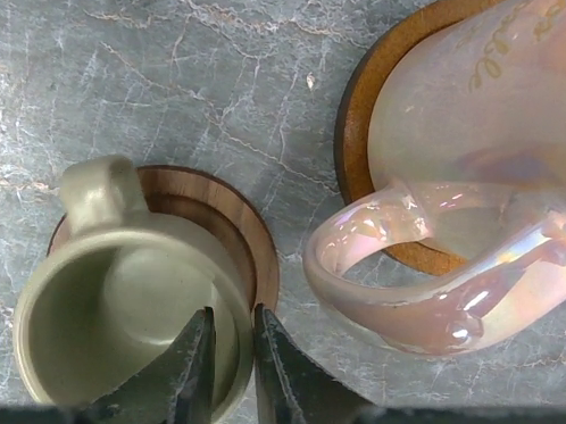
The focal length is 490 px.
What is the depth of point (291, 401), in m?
0.080
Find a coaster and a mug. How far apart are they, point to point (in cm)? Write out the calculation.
Coaster: at (186, 193), depth ~ 18.4 cm
Mug: at (548, 121), depth ~ 9.7 cm
Gap in the image plane ~ 8.1 cm
Depth gap = 18.4 - 9.7 = 8.7 cm
Straight-line distance = sqrt(gap in the image plane**2 + depth gap**2) = sqrt(8.1**2 + 8.7**2) = 11.9 cm
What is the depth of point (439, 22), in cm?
18.0
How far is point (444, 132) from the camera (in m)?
0.132
